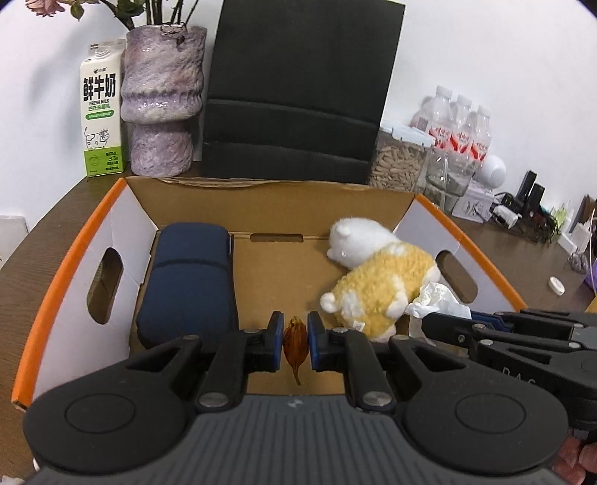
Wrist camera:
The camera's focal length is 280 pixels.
**How far is the purple vase at (162, 100) from me, looking through this camera in cm? A rough figure will do.**
Somewhere near 31 centimeters.

**How far off is the milk carton at (102, 108) from whoever took this picture in cm? A rough figure will do.**
32 centimeters, roughly.

**Is the dark blue pouch at (190, 283) set back farther from the camera than the open cardboard box at (67, 261)? (Y/N)**
Y

**What distance separates the dried orange-brown leaf at (296, 343) from the camera in cm? A rough figure will do.**
13 centimeters.

**Is the spot at (383, 338) more than 10 centimeters from where the picture was taken? (Y/N)**
Y

**Estimate how far the dark blue pouch at (190, 283) lies from the milk carton at (102, 108) in the physical scene. Give it in cm. A rough figure will do.**
The distance is about 36 centimeters.

**Tell me if the spot at (388, 305) is beyond 28 centimeters from the camera. (Y/N)**
N

